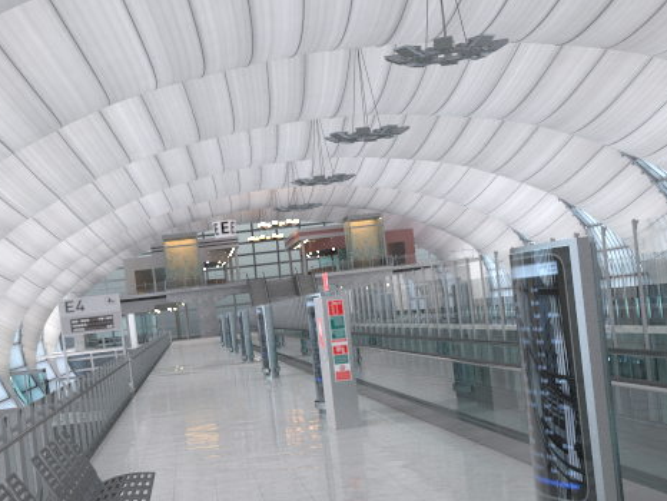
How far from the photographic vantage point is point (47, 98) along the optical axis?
150 feet

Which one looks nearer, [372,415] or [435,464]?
[435,464]

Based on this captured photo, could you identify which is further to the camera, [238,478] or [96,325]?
[96,325]

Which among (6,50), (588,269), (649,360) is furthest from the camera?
(6,50)

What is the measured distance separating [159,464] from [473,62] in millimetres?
50884

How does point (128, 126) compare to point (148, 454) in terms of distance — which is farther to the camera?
point (128, 126)

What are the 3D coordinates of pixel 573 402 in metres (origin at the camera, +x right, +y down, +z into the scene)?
(1.24, 0.79, 6.58)

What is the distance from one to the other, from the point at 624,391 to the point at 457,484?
2.26 meters

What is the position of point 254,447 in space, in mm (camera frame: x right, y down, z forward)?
(-1008, 2498, 15978)

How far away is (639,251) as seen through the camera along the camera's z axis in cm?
1302

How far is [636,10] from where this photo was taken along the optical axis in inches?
1910

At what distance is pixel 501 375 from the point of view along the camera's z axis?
1294 cm

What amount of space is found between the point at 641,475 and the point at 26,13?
36.0 m

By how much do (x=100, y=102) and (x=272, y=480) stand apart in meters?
38.0

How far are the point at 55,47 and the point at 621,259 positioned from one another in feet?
109

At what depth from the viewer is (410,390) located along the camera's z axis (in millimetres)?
18463

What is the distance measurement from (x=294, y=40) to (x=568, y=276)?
43014 millimetres

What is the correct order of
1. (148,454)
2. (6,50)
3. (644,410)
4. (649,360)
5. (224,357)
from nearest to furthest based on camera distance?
(644,410)
(649,360)
(148,454)
(6,50)
(224,357)

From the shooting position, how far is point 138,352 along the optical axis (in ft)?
126

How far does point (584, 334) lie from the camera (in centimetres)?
649

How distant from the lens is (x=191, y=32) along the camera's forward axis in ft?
149

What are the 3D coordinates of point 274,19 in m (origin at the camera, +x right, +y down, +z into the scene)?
(-2.15, -8.31, 46.24)

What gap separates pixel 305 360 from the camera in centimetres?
3464
